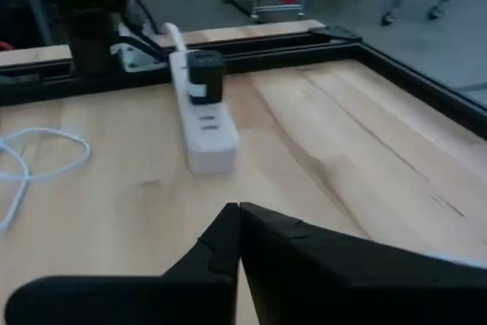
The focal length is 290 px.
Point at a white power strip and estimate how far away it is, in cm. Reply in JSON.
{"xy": [206, 135], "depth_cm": 24.5}
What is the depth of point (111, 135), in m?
0.307
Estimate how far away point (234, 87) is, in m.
0.393
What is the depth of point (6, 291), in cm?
18.2
